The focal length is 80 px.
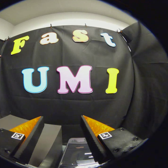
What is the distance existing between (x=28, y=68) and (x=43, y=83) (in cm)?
26.2

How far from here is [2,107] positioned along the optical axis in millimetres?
556

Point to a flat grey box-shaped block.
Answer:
[49,140]

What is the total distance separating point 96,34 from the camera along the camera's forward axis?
731 mm

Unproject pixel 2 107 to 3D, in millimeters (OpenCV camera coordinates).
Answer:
(-1082, 371, 557)

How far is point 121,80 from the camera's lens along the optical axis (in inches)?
29.96

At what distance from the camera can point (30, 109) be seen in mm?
640

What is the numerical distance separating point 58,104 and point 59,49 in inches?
24.91

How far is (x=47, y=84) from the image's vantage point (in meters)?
0.667

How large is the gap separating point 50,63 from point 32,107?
58.2 cm

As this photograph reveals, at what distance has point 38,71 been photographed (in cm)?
65.5

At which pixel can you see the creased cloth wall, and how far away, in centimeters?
(65,105), 69.0 centimeters

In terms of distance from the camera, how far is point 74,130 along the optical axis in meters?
0.704

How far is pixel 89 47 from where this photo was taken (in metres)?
0.718

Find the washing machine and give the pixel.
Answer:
(78, 151)

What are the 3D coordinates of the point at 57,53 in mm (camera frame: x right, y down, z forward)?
(-239, -347, 679)

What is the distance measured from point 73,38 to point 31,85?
2.405 ft
